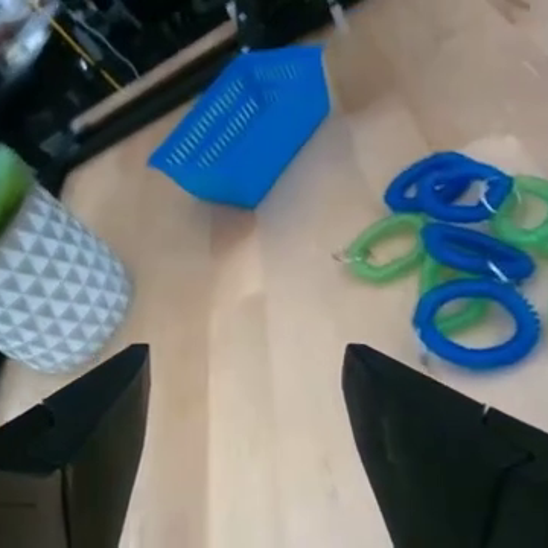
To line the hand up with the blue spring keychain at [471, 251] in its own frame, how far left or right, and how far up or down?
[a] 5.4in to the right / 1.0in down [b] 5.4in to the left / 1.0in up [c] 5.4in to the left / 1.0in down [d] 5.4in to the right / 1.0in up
a
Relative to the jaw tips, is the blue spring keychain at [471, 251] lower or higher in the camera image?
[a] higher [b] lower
a
